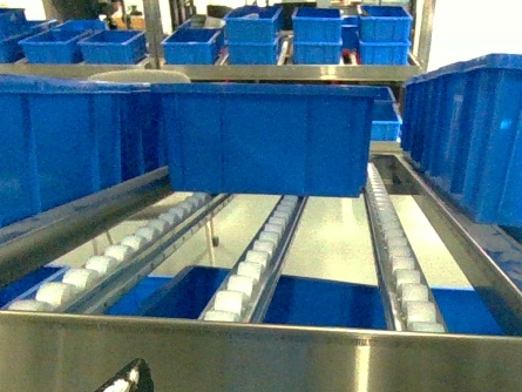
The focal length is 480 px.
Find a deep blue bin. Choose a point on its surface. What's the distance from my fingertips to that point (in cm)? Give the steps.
Where the fingertips would meet: pixel (351, 374), depth ~ 10.0 cm
Deep blue bin: pixel (230, 143), depth ~ 76.4 cm
Ahead = object depth - fingertip depth = 76.4 - 10.0 = 66.4 cm
Right of the fingertips ~ -13.9 cm
Down from the fingertips ~ -22.4 cm
Distance = sqrt(ahead**2 + right**2 + down**2) = sqrt(66.4**2 + (-13.9)**2 + (-22.4)**2) = 71.4 cm
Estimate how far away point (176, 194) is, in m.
0.783
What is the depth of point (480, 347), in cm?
27.4
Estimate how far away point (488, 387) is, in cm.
27.8
